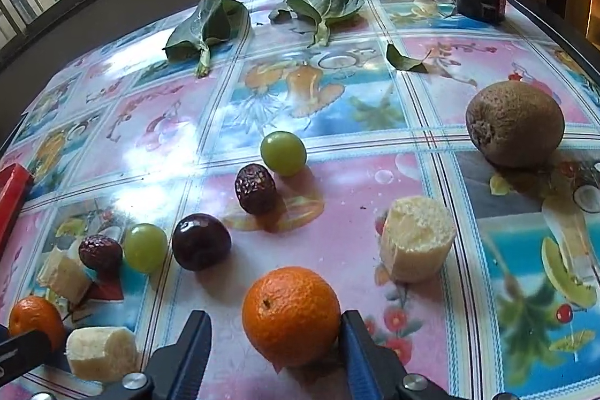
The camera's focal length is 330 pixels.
If you average the pixel positions of the grape at 201,241 and the orange at 292,315, is the result to the left or right of the orange at 292,315?
Answer: left
To slide the grape at 201,241 toward the orange at 292,315, which way should I push it, right or left, from the camera's view?
Answer: right
Sorting items by how far they are from the camera, farthest first, does the orange at 292,315 come after the grape at 201,241?
Answer: yes
